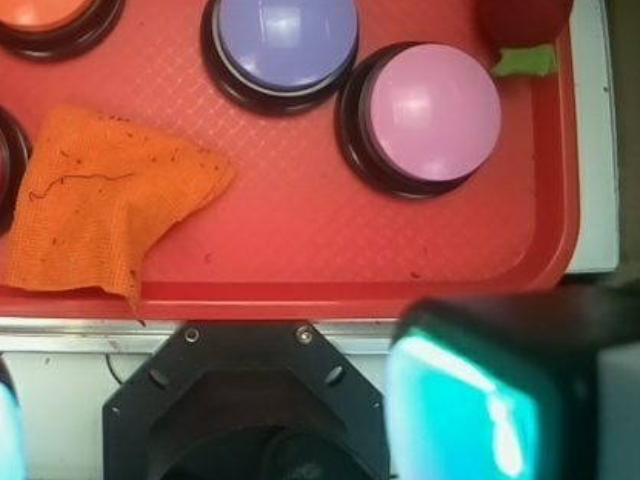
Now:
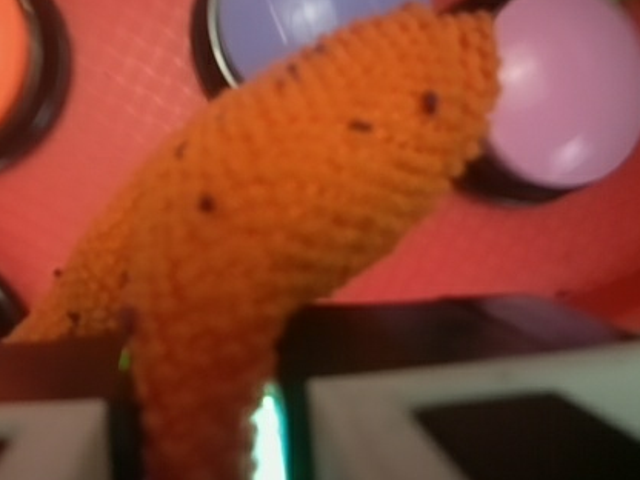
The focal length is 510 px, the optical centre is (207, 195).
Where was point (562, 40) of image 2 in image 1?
[438, 80]
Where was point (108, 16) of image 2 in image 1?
out of view
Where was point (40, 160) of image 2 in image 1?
[80, 65]
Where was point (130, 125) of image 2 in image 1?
[146, 61]
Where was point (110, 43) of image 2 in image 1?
[150, 6]
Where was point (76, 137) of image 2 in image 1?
[108, 57]
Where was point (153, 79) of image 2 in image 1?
[170, 36]
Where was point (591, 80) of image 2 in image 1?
[453, 111]
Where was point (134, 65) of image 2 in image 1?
[161, 24]
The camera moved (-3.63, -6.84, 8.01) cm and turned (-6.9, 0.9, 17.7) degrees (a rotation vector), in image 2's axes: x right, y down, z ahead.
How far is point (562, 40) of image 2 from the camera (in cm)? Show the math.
Same point in image 1: (438, 80)
Lens distortion: too large to triangulate
Depth: about 16.8 cm
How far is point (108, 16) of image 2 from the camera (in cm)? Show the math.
Same point in image 1: out of view, so can't triangulate
Depth: about 19.6 cm
